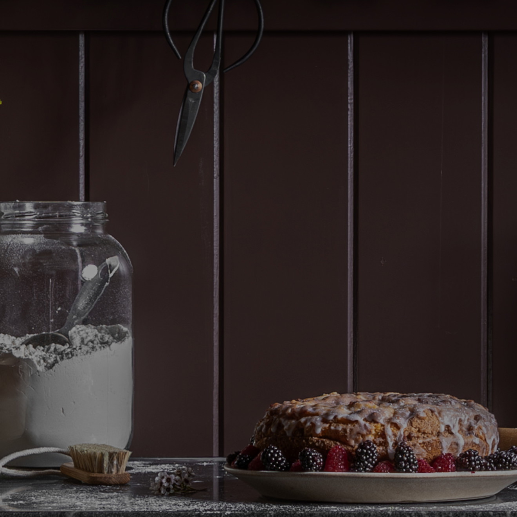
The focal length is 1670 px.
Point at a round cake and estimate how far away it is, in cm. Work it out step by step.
Location: (379, 424)
Opposite edges: (259, 421), (497, 424)
Span in pixels = √((497 − 259)² + (424 − 421)²) = 238 px
True span ≈ 20.5 cm
Distance = focal length × true span ÷ span in pixels = 1670 × 20.5 ÷ 238 = 143.8 cm
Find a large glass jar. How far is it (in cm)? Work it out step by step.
Location: (52, 333)
Opposite edges: (46, 465), (55, 203)
Span in pixels = √((55 − 46)² + (465 − 203)²) = 262 px
True span ≈ 25.7 cm
Distance = focal length × true span ÷ span in pixels = 1670 × 25.7 ÷ 262 = 163.8 cm
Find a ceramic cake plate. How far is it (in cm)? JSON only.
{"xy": [378, 485], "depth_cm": 138.4}
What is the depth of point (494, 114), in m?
1.764
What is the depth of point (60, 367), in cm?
158.6
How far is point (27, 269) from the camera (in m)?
1.640
